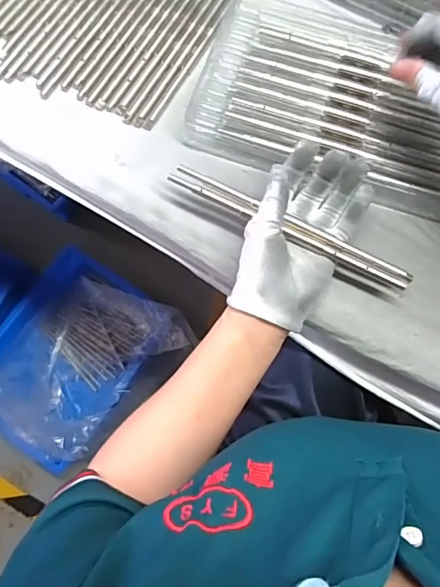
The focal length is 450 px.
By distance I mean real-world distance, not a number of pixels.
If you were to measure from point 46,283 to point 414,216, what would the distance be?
35.11 inches

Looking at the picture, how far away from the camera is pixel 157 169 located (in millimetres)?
413

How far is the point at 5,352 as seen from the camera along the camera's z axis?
3.425 feet

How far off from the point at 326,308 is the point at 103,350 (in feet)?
2.64

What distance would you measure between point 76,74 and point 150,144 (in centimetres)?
10.3

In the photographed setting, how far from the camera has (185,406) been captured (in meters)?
0.36

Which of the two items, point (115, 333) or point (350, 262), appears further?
point (115, 333)

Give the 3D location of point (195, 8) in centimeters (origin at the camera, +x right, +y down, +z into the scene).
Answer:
(-2.4, -29.4, 45.0)

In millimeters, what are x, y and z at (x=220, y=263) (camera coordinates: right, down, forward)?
(1, -27, 393)

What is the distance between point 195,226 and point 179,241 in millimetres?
20

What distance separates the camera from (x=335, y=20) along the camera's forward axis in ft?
1.47

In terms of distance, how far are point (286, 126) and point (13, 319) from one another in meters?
0.85

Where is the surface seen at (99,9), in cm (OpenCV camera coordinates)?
(-12.1, -28.7, 44.7)

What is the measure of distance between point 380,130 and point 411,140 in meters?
0.03

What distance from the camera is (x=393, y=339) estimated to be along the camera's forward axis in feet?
1.23

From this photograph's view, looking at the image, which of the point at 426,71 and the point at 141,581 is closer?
the point at 141,581

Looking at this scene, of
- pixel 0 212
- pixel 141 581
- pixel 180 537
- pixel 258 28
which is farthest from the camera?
pixel 0 212

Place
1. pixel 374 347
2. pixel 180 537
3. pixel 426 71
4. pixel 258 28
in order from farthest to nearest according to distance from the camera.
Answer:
1. pixel 258 28
2. pixel 374 347
3. pixel 426 71
4. pixel 180 537

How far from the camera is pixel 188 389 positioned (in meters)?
0.37

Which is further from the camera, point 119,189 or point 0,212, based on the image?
point 0,212

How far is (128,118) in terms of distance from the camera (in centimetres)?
42.3

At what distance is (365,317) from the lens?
15.00 inches

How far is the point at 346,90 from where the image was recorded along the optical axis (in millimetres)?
418
